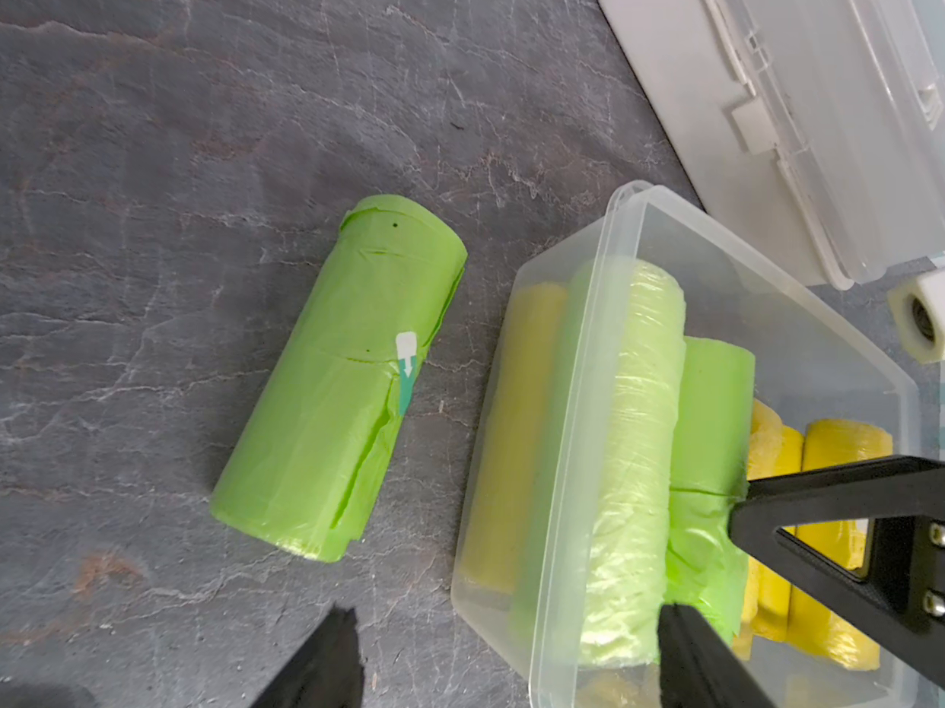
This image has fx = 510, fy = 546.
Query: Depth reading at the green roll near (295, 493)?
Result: 6.4 in
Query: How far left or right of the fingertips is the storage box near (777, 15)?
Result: right 5.9 in
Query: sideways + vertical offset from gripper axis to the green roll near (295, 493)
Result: left 2.6 in and down 0.9 in
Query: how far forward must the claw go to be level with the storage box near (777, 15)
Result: 10.4 in
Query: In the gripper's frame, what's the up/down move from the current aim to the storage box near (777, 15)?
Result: up 4.6 in
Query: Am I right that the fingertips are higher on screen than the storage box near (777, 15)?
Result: no
